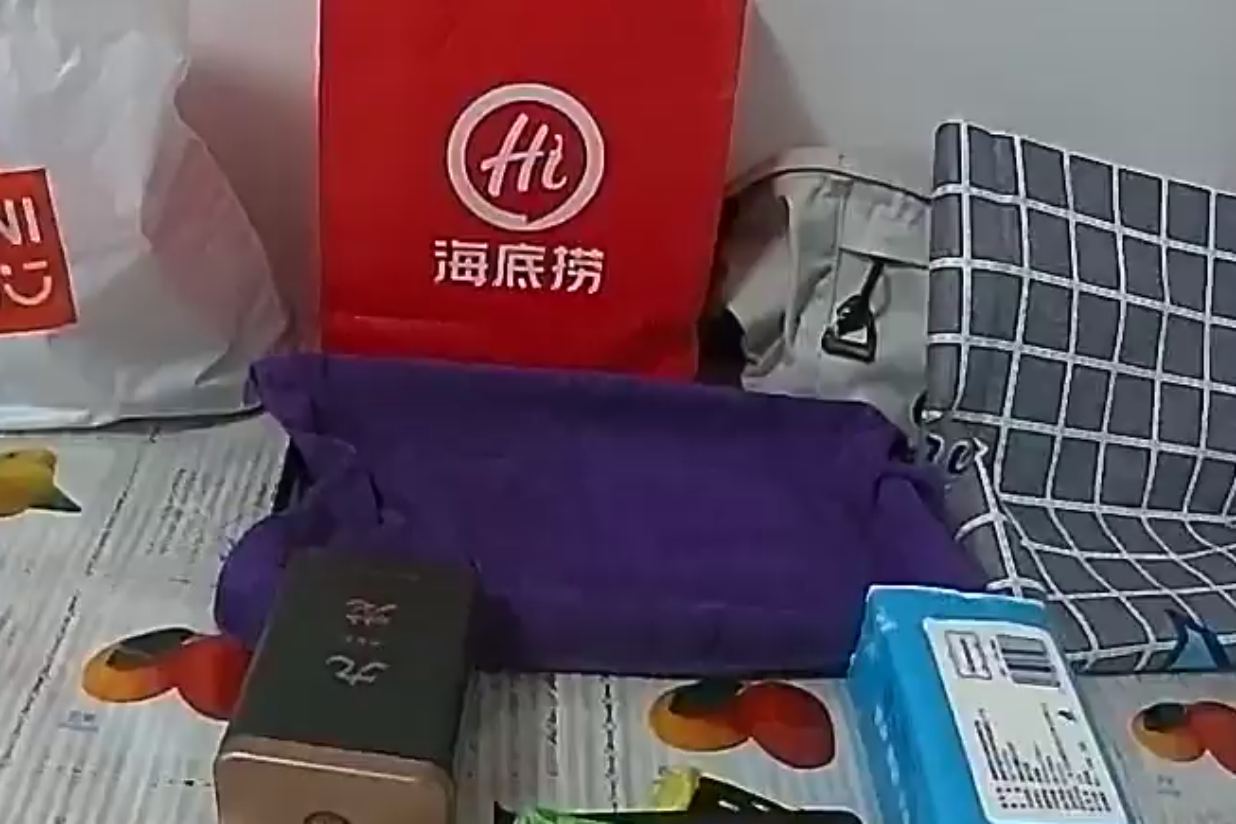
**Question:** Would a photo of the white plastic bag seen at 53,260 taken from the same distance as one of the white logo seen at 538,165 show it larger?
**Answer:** yes

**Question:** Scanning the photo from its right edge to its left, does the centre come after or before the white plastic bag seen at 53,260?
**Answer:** before

